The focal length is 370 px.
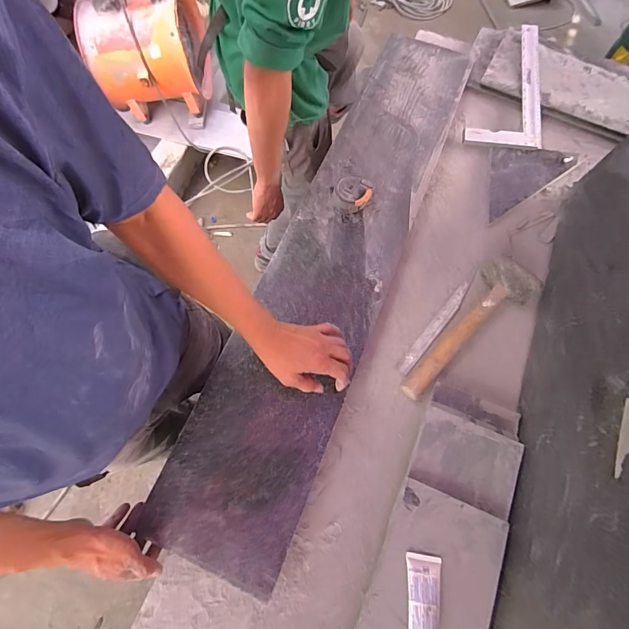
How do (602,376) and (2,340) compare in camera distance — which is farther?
(602,376)

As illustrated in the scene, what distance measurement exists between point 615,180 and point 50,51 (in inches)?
39.23

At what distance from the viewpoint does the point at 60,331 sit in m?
0.206

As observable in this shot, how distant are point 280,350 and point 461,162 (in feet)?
2.142

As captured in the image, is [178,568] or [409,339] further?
[409,339]

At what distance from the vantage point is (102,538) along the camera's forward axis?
0.467m

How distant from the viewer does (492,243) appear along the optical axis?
0.787 metres

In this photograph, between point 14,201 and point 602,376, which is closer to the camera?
point 14,201

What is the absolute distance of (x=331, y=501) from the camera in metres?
0.599

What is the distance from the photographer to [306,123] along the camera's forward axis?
83.4 centimetres

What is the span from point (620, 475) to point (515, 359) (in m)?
0.319

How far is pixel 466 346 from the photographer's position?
697mm

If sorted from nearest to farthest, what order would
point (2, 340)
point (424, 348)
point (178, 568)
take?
point (2, 340) < point (178, 568) < point (424, 348)

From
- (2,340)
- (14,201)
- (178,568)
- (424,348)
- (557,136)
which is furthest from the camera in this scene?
(557,136)

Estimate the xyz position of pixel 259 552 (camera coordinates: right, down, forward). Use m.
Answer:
(-0.080, 0.342, 0.530)

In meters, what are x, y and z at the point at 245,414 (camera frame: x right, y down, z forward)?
(-0.114, 0.163, 0.598)

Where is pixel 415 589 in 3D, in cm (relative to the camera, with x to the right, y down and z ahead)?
(12.8, 35.2, 48.0)

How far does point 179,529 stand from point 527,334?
0.703 meters

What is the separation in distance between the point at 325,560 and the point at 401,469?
181 mm

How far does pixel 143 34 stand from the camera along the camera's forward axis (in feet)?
4.051

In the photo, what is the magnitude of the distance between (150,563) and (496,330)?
2.288 ft

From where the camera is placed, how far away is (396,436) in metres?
0.631

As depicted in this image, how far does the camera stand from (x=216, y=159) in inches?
69.56
